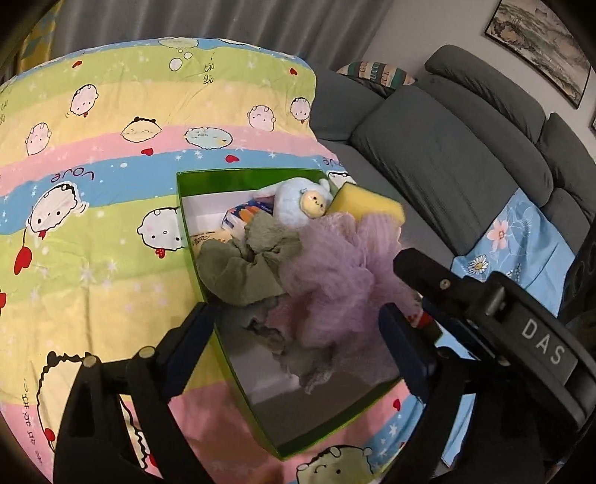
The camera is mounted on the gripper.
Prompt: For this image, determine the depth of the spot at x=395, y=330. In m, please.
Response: 0.085

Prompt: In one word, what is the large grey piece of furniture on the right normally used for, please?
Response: Sitting

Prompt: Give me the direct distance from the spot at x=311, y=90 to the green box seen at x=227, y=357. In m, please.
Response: 0.668

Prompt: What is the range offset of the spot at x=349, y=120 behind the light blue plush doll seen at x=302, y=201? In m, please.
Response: 0.487

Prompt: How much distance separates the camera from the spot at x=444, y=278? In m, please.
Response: 0.090

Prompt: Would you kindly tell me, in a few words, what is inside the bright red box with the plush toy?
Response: The box is green, not red.

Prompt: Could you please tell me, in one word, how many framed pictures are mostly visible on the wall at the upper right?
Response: One

